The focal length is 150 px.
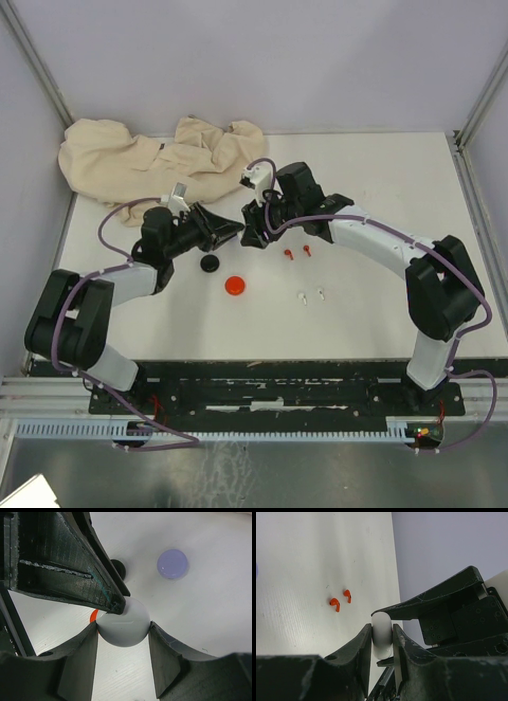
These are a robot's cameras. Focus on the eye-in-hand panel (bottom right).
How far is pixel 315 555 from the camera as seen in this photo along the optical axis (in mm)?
264

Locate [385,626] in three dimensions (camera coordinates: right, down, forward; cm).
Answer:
(0.1, 1.9, 14.5)

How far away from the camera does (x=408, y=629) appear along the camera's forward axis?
853mm

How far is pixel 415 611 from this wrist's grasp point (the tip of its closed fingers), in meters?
0.054

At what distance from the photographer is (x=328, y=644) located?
28.3cm

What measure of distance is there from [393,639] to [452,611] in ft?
0.294

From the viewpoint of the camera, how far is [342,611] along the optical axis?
0.327m

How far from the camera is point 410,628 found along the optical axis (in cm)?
84.9

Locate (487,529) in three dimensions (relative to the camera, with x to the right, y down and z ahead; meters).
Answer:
(0.431, -0.321, 0.634)

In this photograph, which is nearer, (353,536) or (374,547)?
(353,536)

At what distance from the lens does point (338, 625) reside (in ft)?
1.029

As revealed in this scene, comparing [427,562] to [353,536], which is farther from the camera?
[427,562]

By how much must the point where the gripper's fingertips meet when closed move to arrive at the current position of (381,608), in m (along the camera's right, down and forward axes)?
(-0.008, -0.012, 0.389)

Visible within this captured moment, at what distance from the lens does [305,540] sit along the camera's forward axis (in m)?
0.244

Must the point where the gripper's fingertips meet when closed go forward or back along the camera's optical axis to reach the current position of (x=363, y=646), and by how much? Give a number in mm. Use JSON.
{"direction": "back", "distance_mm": 60}

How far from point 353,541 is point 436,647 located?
12.91 inches

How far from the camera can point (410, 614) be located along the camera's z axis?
0.632ft

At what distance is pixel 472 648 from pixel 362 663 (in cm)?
10.9

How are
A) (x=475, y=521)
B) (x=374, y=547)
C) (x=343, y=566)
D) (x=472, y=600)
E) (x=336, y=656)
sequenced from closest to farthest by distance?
(x=336, y=656) < (x=472, y=600) < (x=343, y=566) < (x=374, y=547) < (x=475, y=521)

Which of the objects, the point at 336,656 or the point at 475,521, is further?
the point at 475,521

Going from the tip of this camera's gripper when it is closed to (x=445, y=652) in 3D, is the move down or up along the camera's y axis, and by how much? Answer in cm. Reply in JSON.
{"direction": "down", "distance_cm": 2.6}

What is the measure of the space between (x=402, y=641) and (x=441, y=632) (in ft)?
0.357

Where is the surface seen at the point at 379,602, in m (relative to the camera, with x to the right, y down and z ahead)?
(-0.018, -0.011, 0.520)

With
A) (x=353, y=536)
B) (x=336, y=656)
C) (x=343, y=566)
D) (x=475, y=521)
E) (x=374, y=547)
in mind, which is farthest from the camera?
(x=475, y=521)

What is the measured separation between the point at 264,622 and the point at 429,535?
0.732 m

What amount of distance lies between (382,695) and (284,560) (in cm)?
46.4

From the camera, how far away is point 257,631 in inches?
6.92
